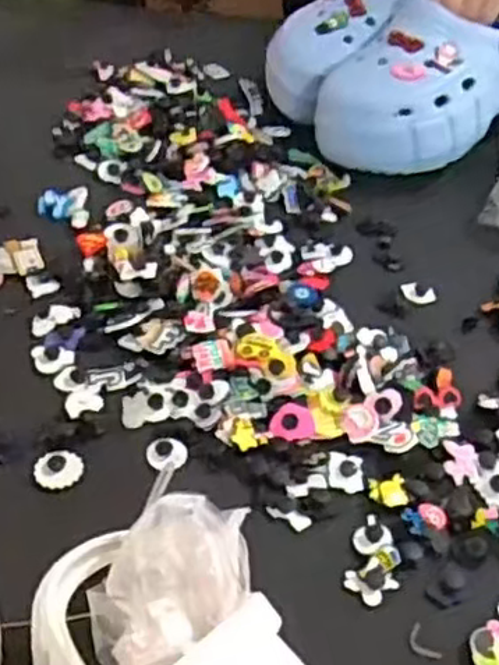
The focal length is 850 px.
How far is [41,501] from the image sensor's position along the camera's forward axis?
20.16 inches

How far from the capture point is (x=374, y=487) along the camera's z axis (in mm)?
525

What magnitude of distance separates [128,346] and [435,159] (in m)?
0.332

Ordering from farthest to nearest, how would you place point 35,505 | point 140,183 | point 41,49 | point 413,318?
point 41,49
point 140,183
point 413,318
point 35,505

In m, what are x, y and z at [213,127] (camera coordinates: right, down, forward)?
(-0.032, -0.188, 0.808)

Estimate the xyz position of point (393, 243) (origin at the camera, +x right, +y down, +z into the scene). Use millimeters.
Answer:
(121, -74, 718)

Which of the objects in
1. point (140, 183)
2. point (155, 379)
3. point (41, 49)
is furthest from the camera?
point (41, 49)

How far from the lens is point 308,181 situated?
2.517 feet

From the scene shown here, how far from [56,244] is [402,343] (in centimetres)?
28.4

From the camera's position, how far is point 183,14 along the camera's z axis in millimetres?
1007

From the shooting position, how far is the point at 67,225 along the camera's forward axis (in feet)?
2.332

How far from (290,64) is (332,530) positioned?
48.2cm

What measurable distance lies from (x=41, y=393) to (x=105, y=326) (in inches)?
2.86

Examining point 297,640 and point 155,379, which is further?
point 155,379

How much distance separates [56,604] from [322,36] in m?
0.604

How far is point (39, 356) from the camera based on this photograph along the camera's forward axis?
0.601m

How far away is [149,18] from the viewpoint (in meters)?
1.001

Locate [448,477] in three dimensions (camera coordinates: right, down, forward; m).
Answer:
(0.126, 0.092, 0.532)

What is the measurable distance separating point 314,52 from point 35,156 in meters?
0.277

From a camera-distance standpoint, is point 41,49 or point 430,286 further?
point 41,49

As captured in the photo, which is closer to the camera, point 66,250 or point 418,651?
point 418,651

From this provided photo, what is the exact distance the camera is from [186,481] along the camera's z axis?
526 millimetres

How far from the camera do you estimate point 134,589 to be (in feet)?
1.233
